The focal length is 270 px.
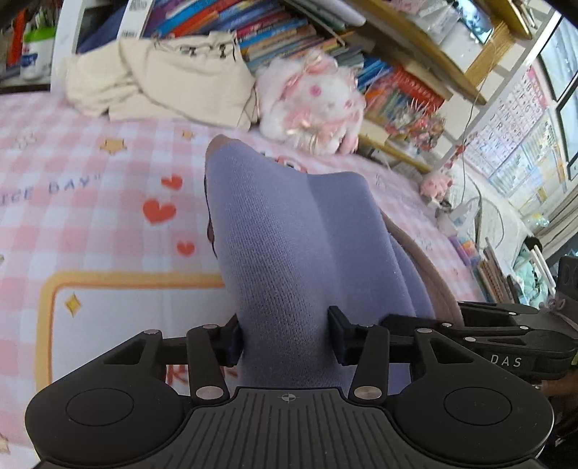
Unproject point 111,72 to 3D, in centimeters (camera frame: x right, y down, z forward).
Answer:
(-27.0, -26.7, 27.4)

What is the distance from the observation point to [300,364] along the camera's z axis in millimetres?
121

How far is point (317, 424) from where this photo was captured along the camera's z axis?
5.0cm

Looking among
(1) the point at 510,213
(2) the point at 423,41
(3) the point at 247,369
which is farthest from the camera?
(1) the point at 510,213

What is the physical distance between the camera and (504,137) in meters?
1.022

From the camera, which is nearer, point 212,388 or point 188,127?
point 212,388

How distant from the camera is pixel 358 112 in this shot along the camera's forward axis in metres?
0.433

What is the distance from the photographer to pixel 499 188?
1.408 meters

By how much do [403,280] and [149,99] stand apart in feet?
1.333

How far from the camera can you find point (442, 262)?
1.508 ft

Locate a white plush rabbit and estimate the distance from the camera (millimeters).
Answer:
(311, 105), 389 millimeters

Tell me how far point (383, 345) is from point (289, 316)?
53mm

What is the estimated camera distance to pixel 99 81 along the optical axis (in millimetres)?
268

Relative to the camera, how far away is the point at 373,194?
1.589 ft

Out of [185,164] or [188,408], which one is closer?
[188,408]

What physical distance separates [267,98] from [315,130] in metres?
0.099

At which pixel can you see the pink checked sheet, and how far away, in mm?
[90,217], 198 mm

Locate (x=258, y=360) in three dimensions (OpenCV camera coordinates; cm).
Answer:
(-1.5, 5.3, 12.2)

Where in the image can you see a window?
(564, 54)

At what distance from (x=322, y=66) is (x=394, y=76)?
0.289m
